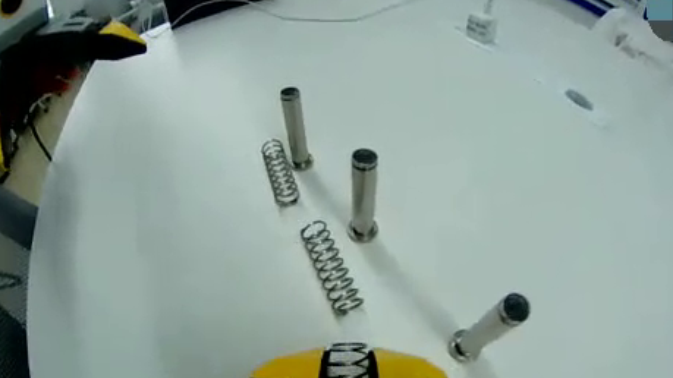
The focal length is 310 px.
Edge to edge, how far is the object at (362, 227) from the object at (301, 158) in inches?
2.2 in
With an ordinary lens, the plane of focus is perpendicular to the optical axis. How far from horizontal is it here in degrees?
41 degrees
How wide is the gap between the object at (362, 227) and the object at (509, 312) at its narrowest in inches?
2.7 in
